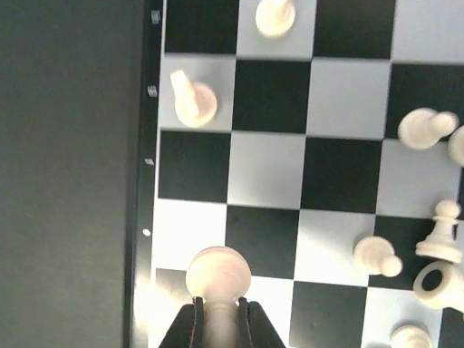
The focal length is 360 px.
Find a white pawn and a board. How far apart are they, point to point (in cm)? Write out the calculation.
White pawn: at (423, 128), depth ≈ 13.5 cm
Board: at (300, 169), depth ≈ 15.1 cm
Offset across the image ≈ 4.6 cm
Depth offset = 15.1 − 13.5 = 1.6 cm
Total distance = √(offset across the image² + depth offset²) = √(4.6² + 1.6²) = 4.9 cm
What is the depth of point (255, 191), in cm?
15.4
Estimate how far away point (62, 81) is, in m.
0.177
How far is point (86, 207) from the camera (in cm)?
18.2
